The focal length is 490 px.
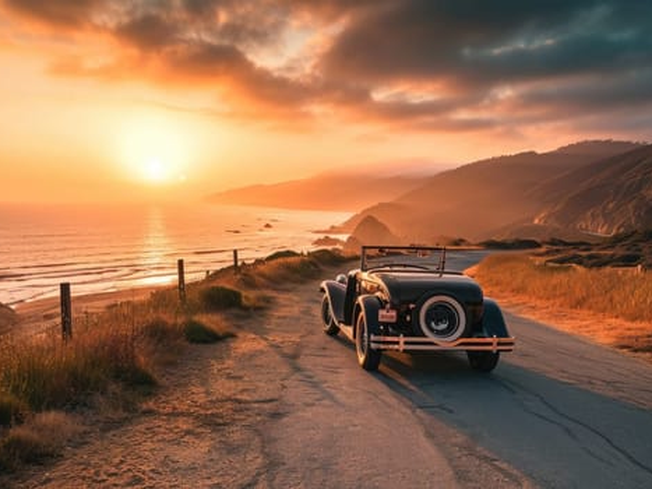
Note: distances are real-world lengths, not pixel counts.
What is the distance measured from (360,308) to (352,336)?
2.68 feet

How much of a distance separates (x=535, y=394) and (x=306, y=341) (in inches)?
184

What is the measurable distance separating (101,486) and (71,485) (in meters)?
0.24

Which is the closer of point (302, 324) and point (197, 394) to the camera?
point (197, 394)

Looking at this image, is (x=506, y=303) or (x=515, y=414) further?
(x=506, y=303)

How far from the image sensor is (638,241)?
45831mm

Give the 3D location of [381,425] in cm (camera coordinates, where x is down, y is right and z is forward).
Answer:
(198, 60, 541)

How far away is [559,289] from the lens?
17.7 m

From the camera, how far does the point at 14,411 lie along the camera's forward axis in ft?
15.9

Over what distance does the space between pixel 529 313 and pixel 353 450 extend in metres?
12.4

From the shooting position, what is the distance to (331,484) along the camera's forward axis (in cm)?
396

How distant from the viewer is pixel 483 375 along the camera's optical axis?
303 inches

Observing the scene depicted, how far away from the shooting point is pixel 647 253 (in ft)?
118

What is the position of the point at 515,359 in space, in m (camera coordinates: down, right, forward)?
(2.04, 3.33, 8.93)

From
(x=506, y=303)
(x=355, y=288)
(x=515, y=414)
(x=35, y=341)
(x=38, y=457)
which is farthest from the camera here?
(x=506, y=303)

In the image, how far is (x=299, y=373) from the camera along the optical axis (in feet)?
25.0

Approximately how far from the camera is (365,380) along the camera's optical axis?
23.6ft

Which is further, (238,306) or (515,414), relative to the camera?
(238,306)

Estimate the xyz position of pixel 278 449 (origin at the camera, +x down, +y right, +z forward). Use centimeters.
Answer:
(197, -46, 468)

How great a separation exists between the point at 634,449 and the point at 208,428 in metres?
4.28

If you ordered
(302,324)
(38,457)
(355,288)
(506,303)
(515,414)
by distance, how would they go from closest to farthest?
(38,457)
(515,414)
(355,288)
(302,324)
(506,303)

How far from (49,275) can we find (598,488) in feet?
177

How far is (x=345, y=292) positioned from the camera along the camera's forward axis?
966 cm
